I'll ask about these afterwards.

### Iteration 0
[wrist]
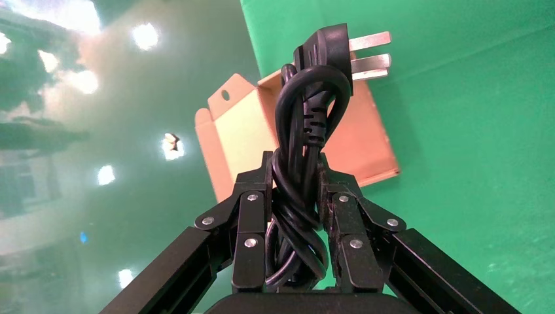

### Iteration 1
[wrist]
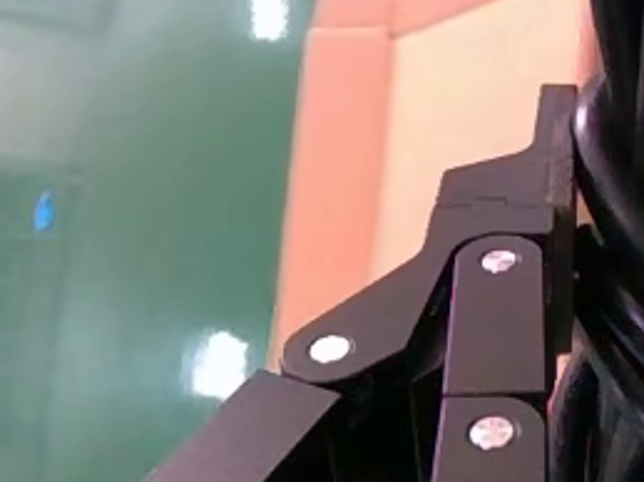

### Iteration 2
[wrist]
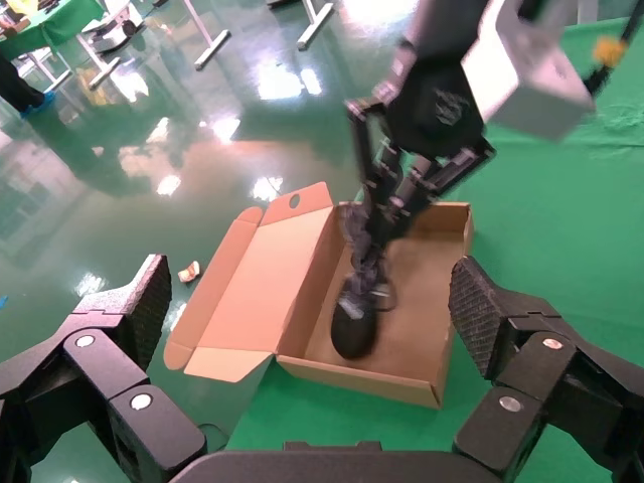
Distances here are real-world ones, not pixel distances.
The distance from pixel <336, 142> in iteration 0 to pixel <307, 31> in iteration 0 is 0.22 m.
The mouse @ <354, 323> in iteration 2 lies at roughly 0.48 m from the camera.
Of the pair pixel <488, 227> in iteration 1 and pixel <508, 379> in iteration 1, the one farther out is pixel <488, 227> in iteration 1.
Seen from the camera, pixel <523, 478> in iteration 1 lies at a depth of 0.09 m.
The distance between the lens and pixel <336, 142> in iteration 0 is 0.49 m.
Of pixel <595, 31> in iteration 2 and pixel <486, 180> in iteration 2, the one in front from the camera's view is pixel <486, 180> in iteration 2.
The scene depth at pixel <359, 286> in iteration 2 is 0.47 m.
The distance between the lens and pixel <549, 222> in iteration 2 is 0.54 m.
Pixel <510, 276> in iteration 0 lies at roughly 0.42 m from the camera.
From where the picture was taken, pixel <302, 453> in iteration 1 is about 0.10 m away.
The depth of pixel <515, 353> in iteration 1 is 0.11 m.
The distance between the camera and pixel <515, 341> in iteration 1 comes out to 0.11 m.
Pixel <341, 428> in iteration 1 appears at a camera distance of 0.11 m.
